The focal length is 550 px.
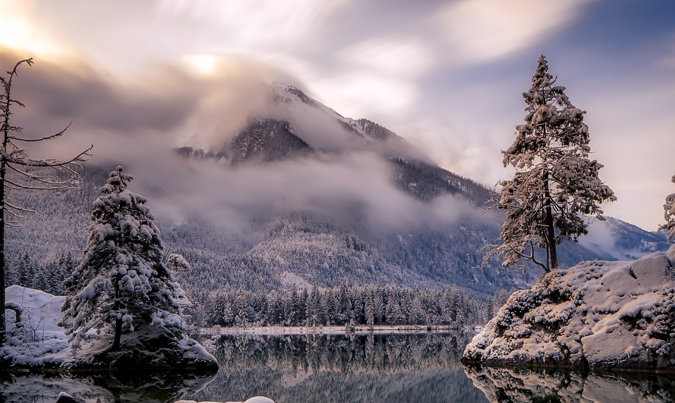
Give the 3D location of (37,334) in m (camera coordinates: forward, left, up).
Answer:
(35.11, 19.40, -8.60)

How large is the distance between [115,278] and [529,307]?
25770 mm

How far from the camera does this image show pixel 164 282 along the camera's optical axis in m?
34.9

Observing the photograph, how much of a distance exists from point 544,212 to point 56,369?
32.8 meters

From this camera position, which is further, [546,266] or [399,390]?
[546,266]

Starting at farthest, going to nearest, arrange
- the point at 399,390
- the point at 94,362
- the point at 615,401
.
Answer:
the point at 94,362 → the point at 399,390 → the point at 615,401

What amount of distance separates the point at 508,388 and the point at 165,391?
49.9 feet

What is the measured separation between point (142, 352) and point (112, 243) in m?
6.90

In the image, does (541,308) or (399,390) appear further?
(541,308)

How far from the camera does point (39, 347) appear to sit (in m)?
34.3

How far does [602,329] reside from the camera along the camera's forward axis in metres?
32.1

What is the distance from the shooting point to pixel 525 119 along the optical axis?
3914cm

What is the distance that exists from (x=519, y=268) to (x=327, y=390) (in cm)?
2206

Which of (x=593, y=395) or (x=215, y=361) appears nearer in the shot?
(x=593, y=395)

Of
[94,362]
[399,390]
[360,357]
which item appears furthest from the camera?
[360,357]

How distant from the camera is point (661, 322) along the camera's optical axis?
3018 centimetres

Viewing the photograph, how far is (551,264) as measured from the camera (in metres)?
39.3

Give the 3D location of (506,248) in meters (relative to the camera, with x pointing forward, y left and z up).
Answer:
(38.75, -11.46, -3.19)

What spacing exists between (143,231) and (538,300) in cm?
2526

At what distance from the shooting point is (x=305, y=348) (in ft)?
227

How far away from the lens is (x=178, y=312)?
117 ft

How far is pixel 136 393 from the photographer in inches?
925

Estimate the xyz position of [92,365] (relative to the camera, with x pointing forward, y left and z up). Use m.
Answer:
(32.90, 14.75, -9.86)
